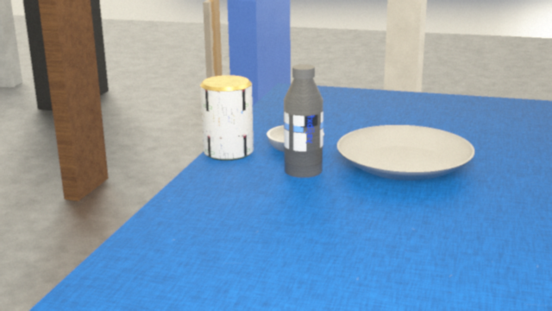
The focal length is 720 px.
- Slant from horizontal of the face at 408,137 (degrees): 35
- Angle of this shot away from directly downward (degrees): 69
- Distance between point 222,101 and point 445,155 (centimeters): 33
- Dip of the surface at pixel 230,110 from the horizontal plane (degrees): 90
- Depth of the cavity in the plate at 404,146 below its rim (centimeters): 2
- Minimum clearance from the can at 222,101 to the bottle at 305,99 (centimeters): 7
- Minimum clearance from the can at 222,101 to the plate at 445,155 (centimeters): 13
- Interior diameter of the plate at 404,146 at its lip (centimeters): 19
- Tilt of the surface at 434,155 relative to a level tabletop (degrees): 1
